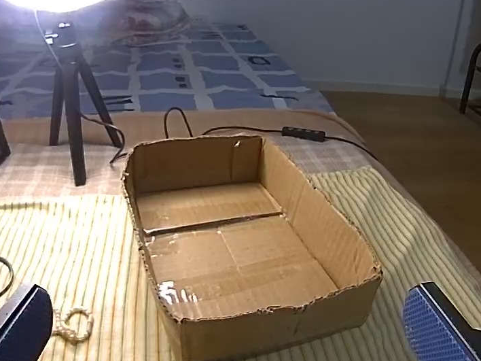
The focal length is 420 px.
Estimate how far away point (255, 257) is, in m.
0.396
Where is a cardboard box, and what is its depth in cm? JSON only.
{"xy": [253, 263], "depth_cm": 38.9}
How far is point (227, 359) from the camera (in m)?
0.284
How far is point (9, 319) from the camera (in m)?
0.083
